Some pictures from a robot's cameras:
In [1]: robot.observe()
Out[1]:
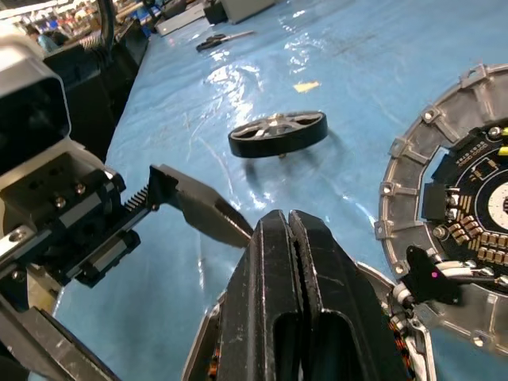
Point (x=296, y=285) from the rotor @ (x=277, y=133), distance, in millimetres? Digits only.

183

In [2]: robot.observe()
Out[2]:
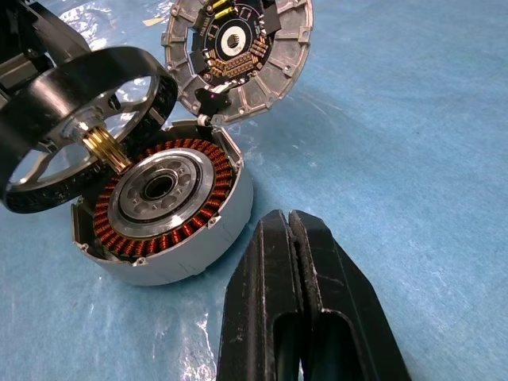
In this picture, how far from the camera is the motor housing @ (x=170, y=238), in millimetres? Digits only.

141

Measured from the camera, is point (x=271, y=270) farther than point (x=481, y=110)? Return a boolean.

False

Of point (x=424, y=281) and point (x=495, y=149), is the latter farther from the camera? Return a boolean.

True

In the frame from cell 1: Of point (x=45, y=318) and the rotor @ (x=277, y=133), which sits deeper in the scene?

rotor @ (x=277, y=133)

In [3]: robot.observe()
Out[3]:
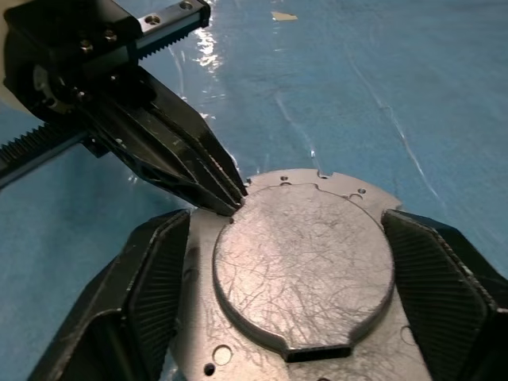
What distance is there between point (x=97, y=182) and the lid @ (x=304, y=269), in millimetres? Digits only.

144

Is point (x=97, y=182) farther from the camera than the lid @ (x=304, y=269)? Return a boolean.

True

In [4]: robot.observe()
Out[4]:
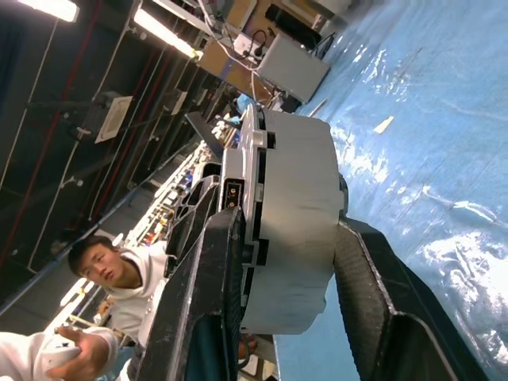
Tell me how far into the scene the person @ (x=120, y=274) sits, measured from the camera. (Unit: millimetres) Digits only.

1058

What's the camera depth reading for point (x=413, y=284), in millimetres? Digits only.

65

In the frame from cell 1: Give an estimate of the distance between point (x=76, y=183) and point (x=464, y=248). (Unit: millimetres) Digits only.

155

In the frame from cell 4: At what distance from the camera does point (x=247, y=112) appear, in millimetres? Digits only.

124

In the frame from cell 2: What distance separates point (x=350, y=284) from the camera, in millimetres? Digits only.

66

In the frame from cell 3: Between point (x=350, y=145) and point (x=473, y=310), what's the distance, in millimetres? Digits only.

148

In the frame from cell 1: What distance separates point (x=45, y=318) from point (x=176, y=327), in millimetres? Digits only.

82

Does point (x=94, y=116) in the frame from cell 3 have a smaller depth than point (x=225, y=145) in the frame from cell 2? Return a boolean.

True

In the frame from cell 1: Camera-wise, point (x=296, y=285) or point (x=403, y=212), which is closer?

point (x=296, y=285)

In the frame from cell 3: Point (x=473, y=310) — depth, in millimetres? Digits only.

61

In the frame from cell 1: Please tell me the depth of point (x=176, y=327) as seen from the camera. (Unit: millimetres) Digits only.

186

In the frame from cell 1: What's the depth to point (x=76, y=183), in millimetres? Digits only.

138

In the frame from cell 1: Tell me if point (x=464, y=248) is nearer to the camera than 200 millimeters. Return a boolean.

True

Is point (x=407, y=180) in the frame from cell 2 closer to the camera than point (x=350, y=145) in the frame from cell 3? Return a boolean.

True

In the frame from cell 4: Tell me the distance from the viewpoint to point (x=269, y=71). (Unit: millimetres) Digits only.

841

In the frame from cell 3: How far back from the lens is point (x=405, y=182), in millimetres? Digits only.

176

